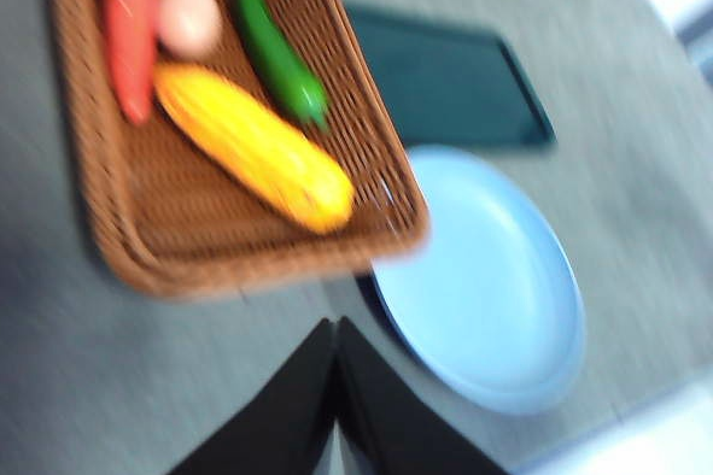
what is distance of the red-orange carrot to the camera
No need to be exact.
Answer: About 33 centimeters.
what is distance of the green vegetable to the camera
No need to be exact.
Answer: About 39 centimeters.
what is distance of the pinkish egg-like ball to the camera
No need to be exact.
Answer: About 35 centimeters.
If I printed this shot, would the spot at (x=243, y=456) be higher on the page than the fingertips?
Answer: No.
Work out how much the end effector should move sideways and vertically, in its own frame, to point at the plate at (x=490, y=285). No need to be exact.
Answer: Right by 12 centimeters / down by 15 centimeters.
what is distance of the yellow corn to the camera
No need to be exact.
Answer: About 32 centimeters.
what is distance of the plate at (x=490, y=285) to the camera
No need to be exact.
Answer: About 44 centimeters.
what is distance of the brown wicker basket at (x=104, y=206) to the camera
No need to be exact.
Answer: About 25 centimeters.
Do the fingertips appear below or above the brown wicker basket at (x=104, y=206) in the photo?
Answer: Below.
